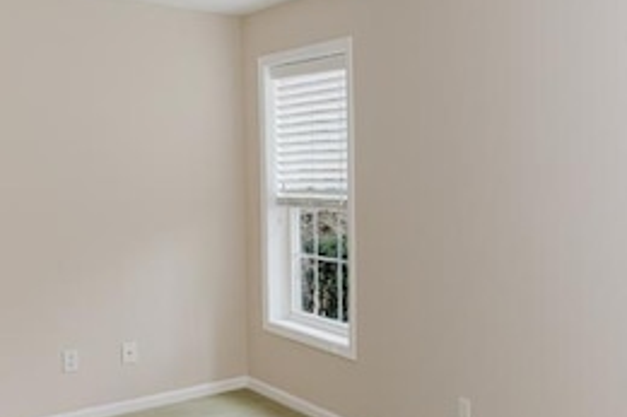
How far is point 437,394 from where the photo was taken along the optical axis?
3647 millimetres

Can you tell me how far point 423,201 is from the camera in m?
3.76

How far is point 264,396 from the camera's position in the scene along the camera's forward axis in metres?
5.19

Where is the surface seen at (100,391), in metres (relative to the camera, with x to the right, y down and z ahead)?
(-1.27, 1.13, 4.90)

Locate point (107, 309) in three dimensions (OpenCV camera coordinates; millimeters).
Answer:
(-1219, 631, 4925)

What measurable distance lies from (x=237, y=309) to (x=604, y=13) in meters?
3.41

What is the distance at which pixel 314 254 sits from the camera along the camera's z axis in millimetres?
5038

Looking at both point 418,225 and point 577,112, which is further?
point 418,225

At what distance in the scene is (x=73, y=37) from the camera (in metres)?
4.82

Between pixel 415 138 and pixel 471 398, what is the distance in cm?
128

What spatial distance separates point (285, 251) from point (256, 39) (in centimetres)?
138

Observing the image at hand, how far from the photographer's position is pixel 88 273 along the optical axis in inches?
192

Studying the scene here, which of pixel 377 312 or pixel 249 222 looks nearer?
pixel 377 312

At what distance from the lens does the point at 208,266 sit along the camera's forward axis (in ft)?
17.5

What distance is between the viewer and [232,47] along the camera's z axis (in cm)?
540

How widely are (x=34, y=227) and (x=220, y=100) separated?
4.67 feet

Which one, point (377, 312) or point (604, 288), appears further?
point (377, 312)

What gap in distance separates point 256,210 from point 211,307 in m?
0.71

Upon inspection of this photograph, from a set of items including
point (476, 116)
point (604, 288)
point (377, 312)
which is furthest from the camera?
point (377, 312)

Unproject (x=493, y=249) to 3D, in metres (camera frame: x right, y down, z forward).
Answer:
(0.79, 0.18, 3.30)

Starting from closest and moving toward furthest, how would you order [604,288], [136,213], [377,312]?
[604,288]
[377,312]
[136,213]

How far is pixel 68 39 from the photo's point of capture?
480 cm

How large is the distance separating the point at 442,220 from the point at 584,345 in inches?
40.1
